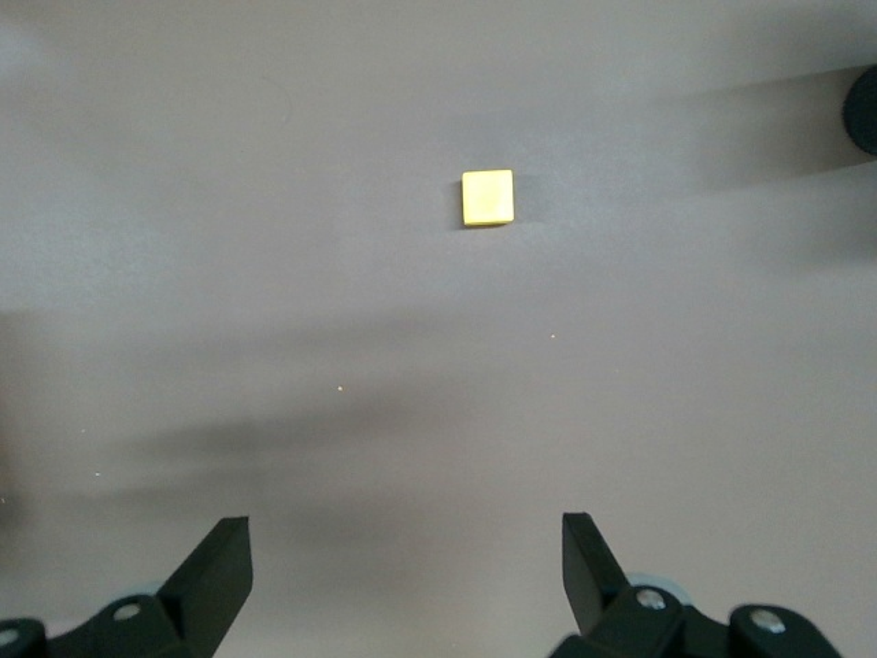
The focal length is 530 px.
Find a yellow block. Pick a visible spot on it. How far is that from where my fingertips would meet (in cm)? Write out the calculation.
Where the fingertips would meet: at (407, 524), depth ≈ 16.4 cm
Yellow block: at (488, 198), depth ≈ 51.5 cm
Forward = object depth - fingertip depth = 51.5 - 16.4 = 35.1 cm
Right of the fingertips ≈ 5.6 cm
Down from the fingertips ≈ -18.9 cm
Distance = √(forward² + right² + down²) = √(35.1² + 5.6² + (-18.9)²) = 40.3 cm
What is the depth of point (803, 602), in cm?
60.7
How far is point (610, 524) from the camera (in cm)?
60.3
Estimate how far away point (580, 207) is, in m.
0.555
